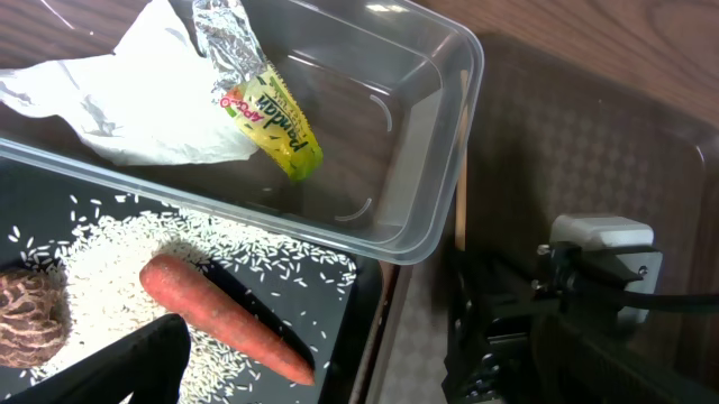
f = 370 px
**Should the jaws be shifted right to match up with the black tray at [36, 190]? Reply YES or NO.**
NO

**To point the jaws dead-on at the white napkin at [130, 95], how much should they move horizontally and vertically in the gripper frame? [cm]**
left by 14.8 centimeters, then up by 3.2 centimeters

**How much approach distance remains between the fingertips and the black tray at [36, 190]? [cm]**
around 13.8 centimeters

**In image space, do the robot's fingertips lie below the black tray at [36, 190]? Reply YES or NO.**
YES

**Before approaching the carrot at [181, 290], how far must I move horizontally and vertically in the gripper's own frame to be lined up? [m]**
left by 0.109 meters, then down by 0.072 meters

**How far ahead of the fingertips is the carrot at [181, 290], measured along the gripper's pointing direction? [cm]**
around 10.3 centimeters

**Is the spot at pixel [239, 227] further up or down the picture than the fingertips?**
up

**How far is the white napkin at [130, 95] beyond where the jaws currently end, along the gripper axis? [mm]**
around 167 millimeters

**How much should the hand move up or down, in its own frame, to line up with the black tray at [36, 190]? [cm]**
down by 2.2 centimeters

